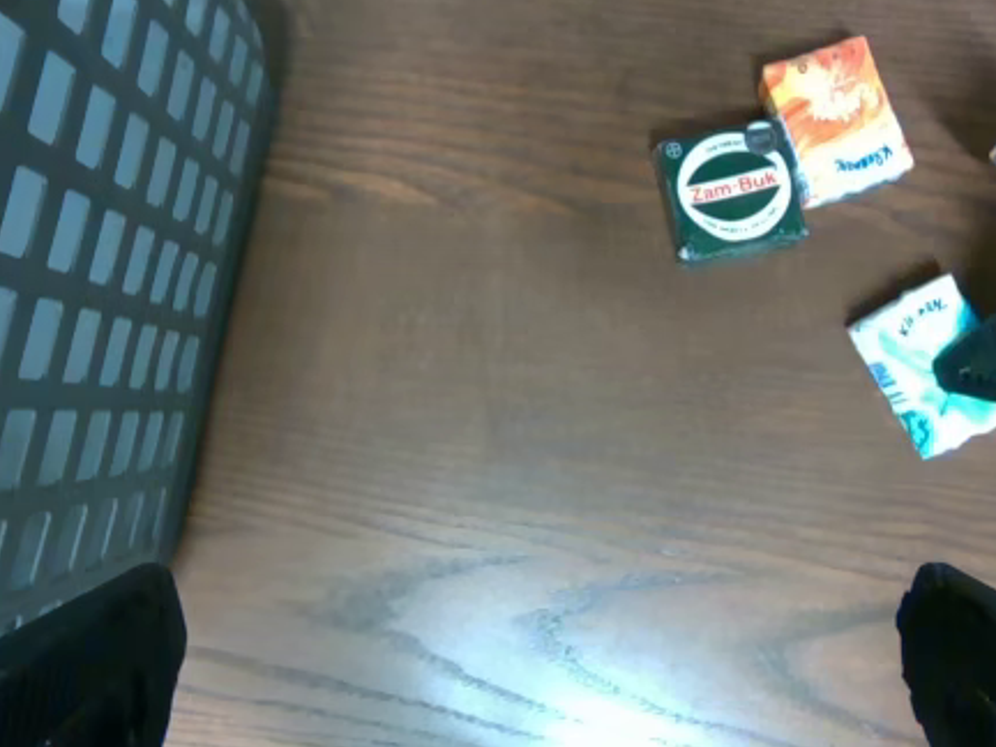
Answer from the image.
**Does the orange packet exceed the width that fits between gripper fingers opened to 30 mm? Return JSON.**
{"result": true}

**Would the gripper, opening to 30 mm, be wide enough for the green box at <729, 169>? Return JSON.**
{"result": false}

